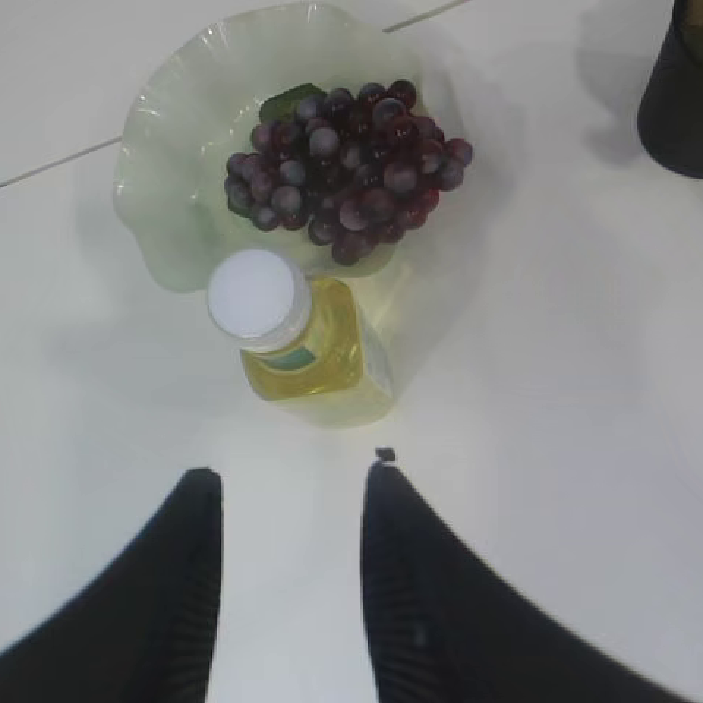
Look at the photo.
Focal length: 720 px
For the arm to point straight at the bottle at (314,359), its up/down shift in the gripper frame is 2 inches down.
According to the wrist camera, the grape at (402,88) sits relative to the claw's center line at 2 inches up.
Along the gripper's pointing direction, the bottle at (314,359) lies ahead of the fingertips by 8 inches.
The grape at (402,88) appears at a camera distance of 17 inches.
